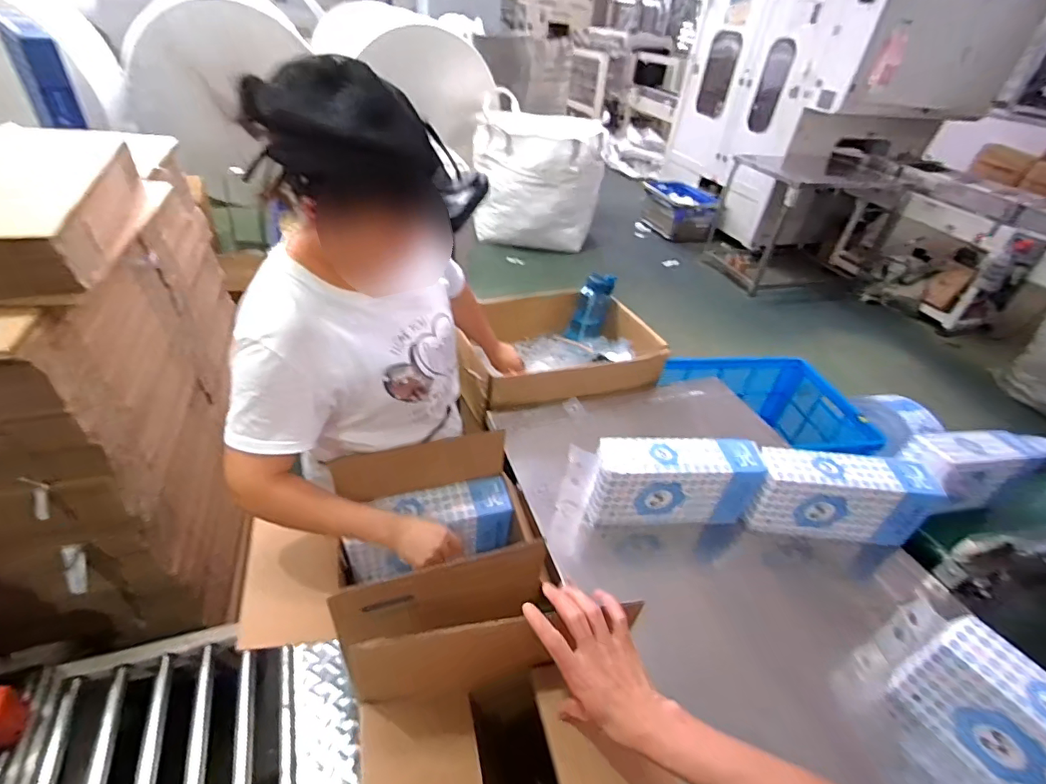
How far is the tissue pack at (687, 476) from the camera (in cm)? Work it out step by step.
Endpoints: (590, 482), (765, 481)
True span ≈ 36.9 cm
Span in pixels = √((765 - 590)² + (482 - 481)²) = 175 px
Focal length ≈ 490 px
Depth = focal length · true span / span in pixels = 490 · 36.9 / 175 = 103.3 cm
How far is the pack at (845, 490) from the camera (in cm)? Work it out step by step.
Endpoints: (761, 486), (942, 505)
True span ≈ 39.1 cm
Span in pixels = √((942 - 761)² + (505 - 486)²) = 182 px
Depth = focal length · true span / span in pixels = 490 · 39.1 / 182 = 105.3 cm
